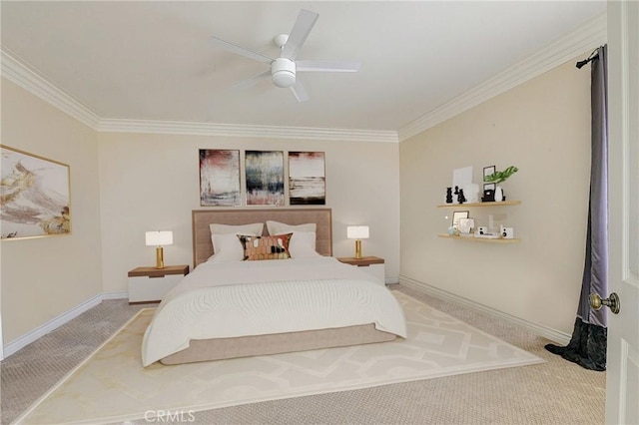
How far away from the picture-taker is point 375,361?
2.46 m

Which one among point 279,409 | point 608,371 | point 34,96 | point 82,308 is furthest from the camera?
point 82,308

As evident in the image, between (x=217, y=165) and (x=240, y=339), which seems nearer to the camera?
(x=240, y=339)

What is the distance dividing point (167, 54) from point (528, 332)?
4128 millimetres

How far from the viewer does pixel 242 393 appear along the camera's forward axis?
6.73ft

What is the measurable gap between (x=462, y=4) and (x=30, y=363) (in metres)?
4.19

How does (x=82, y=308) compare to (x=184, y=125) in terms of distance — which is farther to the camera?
(x=184, y=125)

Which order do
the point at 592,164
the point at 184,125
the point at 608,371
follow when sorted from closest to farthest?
the point at 608,371, the point at 592,164, the point at 184,125

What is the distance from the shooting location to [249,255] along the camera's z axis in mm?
4031

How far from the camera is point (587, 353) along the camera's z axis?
7.63 feet

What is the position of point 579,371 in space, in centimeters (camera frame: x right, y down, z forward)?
(184, 113, 223)

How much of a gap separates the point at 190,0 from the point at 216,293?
2.09 meters

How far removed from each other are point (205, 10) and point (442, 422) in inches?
117

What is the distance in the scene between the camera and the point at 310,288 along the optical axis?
2701mm

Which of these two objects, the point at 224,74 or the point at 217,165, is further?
the point at 217,165

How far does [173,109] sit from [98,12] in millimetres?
1963

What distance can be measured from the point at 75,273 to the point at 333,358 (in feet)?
10.9

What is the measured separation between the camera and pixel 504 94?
327 centimetres

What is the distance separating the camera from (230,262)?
373 centimetres

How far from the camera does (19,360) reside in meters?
2.56

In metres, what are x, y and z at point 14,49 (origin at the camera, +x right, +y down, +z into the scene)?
(-2.52, -1.35, 2.61)

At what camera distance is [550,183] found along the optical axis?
280cm

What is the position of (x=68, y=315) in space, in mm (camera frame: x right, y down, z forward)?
(-2827, 1163, 3561)
